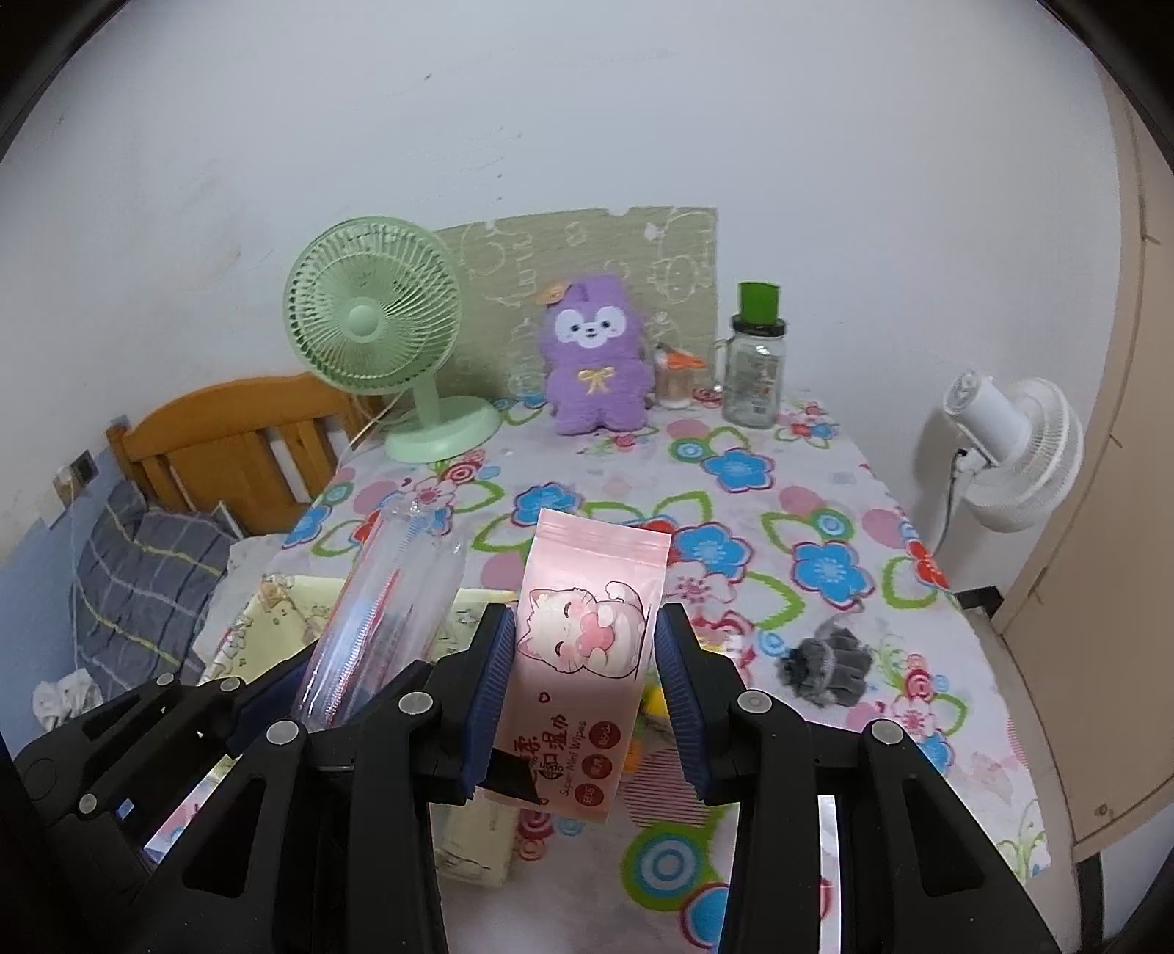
[request] Could you figure out which of the green fan and the purple plush toy is farther away? Use a full sentence.
[reply] Of the green fan and the purple plush toy, the more remote from the camera is the purple plush toy.
[request] What's the as-the-crow-flies distance from the green fan located at 373,296 to the purple plush toy located at 593,332? (Unit: cm) Use a full sentence.
[reply] The Euclidean distance from the green fan located at 373,296 to the purple plush toy located at 593,332 measures 28.1 centimetres.
[request] Hey, how wide's the purple plush toy? (Unit: cm) Tell me briefly.
[reply] In reality, the purple plush toy is 12.4 centimetres wide.
